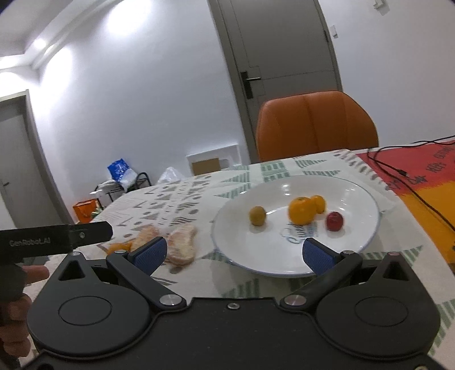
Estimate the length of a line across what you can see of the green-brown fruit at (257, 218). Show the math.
Real span ≈ 2.8 cm
Opposite edges: (257, 206), (257, 226)
Span in the image = 226 - 206 = 20 px
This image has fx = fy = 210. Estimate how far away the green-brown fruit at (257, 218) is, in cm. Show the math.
Distance = focal length · real span / span in the image = 210 · 2.8 / 20 = 29.4 cm
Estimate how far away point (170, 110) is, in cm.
168.0
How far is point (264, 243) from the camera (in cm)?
25.8
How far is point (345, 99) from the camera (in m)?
0.687
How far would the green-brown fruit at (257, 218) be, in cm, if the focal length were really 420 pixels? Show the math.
Distance = focal length · real span / span in the image = 420 · 2.8 / 20 = 58.8 cm
